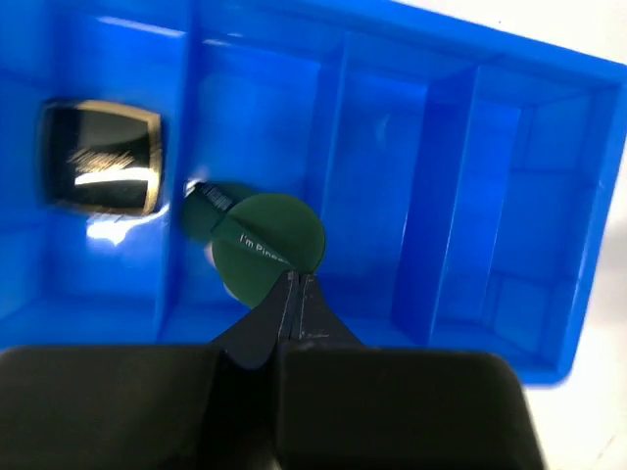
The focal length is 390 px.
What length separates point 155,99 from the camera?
9.35 inches

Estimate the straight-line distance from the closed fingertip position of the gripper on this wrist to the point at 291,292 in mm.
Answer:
29

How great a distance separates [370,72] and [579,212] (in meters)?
0.162

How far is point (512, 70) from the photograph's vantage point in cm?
22.5

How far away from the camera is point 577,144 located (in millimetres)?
246

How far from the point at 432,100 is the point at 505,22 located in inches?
3.56

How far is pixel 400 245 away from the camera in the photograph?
0.952 ft

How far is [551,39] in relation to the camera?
0.295 metres

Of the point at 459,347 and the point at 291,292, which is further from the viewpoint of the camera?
the point at 459,347

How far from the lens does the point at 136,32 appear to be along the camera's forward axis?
229 mm

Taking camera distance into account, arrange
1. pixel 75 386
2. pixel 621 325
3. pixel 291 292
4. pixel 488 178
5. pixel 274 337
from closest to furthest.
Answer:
pixel 75 386 → pixel 274 337 → pixel 291 292 → pixel 488 178 → pixel 621 325

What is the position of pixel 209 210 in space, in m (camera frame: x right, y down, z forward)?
(-0.062, -0.017, 0.229)

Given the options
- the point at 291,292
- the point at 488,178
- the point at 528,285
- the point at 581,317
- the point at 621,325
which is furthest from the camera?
the point at 621,325

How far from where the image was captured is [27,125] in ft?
0.670

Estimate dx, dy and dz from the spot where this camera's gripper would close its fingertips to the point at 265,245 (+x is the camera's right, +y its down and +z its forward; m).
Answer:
(-0.013, -0.014, 0.003)

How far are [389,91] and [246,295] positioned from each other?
19.0 centimetres

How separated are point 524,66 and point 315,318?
204 millimetres

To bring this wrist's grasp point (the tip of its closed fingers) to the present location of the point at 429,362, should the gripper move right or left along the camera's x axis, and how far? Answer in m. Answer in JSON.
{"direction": "right", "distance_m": 0.016}

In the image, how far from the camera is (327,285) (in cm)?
28.3

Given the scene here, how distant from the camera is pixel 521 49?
0.201 meters

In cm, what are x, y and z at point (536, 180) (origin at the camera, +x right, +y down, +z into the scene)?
(16.1, -4.2, 27.6)

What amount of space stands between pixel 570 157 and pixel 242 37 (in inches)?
8.78

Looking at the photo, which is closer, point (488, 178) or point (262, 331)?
point (262, 331)

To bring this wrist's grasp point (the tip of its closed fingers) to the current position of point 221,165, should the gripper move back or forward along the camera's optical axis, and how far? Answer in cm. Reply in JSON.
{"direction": "forward", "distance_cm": 10.3}

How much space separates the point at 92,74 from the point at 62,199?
3.03 inches

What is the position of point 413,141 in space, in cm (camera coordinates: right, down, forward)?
(7.3, -7.1, 28.0)

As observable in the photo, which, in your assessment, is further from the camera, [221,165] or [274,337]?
[221,165]
